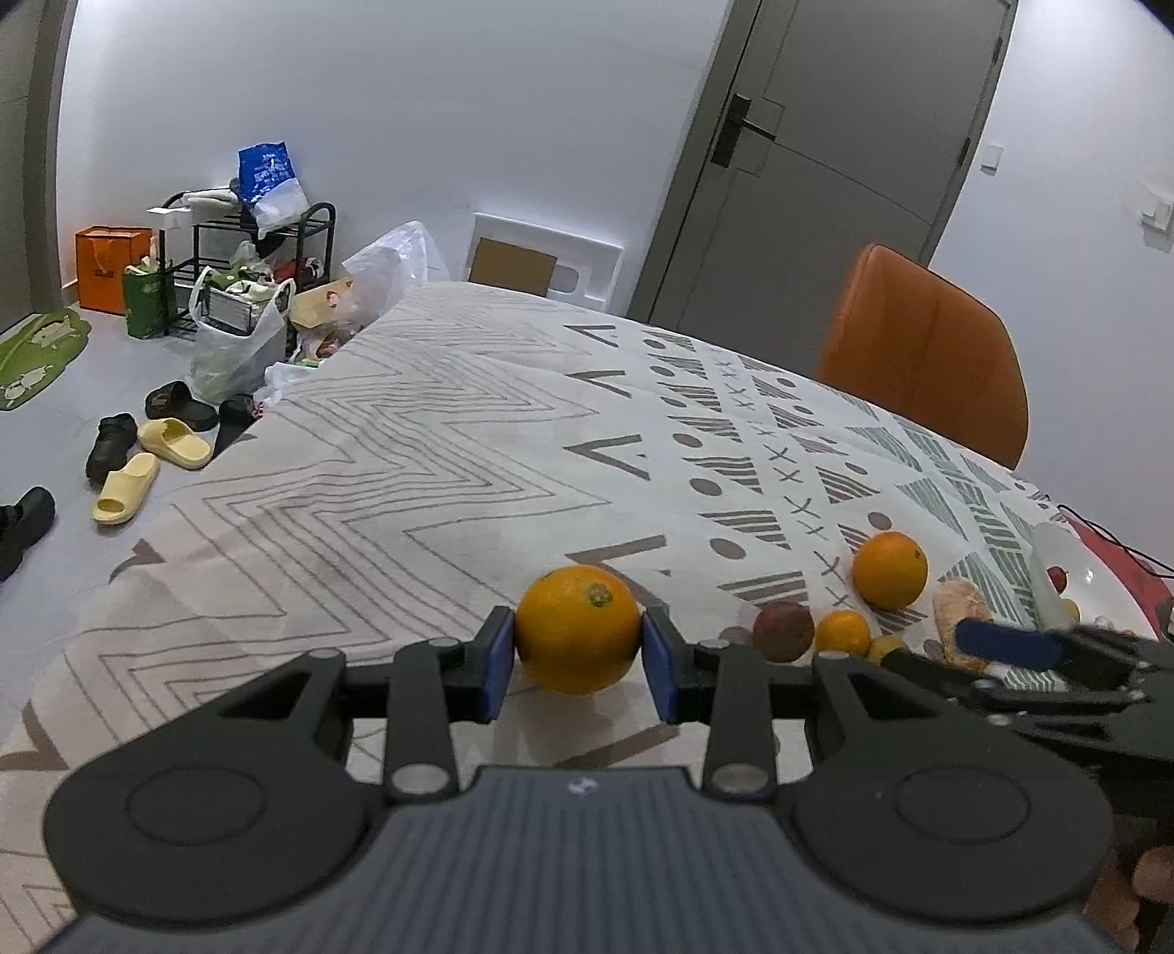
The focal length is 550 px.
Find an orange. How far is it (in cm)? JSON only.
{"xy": [577, 624], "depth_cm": 13.8}
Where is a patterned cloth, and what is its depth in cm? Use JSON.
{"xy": [491, 439], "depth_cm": 26.8}
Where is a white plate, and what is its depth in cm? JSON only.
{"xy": [1049, 544], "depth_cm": 31.4}
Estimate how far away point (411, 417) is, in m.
0.263
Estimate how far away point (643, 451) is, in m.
0.290
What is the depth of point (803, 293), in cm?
153.0
